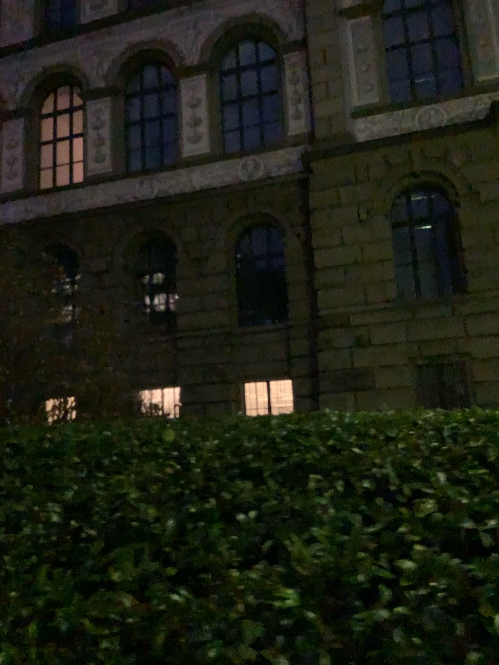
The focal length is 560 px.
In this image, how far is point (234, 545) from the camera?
156cm

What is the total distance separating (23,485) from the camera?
2.00 metres

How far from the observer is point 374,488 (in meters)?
1.77

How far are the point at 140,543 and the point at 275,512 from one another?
409 mm

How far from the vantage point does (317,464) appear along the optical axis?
6.23 feet

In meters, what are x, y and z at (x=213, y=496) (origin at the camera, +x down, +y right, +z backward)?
(0.54, -0.11, -1.78)

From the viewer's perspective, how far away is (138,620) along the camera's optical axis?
1.38 meters

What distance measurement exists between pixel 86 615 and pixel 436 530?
0.93 m

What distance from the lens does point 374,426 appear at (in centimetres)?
215

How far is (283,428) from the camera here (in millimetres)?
2271

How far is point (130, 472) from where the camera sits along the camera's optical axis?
6.26 feet

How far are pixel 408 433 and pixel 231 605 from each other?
37.6 inches

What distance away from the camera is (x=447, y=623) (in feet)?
3.99

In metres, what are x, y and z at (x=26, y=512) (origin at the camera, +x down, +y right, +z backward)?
(0.61, -0.73, -1.82)

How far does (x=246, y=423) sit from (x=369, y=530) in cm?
101

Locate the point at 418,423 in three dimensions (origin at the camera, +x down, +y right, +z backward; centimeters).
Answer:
(37, 65, -213)

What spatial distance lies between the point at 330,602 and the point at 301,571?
0.10m
